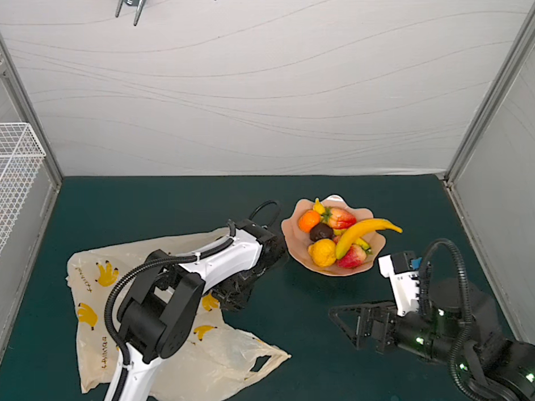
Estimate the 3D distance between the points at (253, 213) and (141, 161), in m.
0.437
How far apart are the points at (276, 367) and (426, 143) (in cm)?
77.3
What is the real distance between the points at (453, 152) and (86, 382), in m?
1.143
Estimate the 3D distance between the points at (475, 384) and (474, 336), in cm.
6.1
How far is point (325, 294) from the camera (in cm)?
101.6
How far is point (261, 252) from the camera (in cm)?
73.0
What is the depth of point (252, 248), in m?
0.706
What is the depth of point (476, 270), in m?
1.057
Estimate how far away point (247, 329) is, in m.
0.877
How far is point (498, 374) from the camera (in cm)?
49.3
